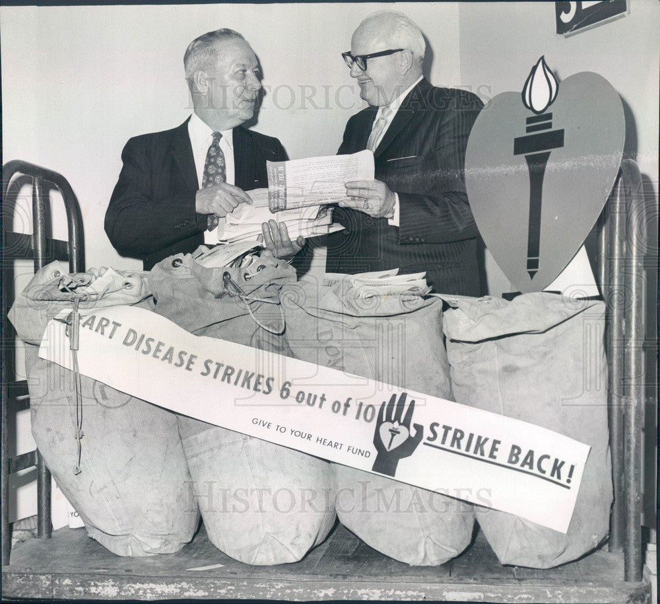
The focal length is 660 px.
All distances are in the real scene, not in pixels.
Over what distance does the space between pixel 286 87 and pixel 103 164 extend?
0.62 meters

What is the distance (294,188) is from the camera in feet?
6.06

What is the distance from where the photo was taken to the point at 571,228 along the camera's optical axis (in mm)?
1771

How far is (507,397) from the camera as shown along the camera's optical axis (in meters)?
1.67

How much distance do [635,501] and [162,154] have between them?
1652 mm

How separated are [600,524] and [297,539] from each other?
770mm

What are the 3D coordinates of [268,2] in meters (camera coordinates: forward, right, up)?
(1.99, -0.19, 0.90)

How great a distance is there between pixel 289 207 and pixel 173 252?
43 centimetres

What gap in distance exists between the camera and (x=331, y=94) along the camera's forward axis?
6.59 feet

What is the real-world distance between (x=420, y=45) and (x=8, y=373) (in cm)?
155

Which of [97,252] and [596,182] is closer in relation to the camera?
[596,182]

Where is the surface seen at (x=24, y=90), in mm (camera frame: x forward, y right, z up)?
(2018, -929, 642)

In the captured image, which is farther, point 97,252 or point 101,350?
point 97,252

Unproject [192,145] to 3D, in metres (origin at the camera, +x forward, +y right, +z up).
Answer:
(2.07, -0.43, 0.49)

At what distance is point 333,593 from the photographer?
1.69 metres

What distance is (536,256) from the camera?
1.83 m

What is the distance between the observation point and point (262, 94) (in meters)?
2.04

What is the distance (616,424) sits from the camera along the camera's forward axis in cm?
171

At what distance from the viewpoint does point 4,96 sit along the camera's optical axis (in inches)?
79.0

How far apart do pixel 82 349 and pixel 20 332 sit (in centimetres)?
19

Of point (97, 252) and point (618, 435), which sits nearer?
point (618, 435)
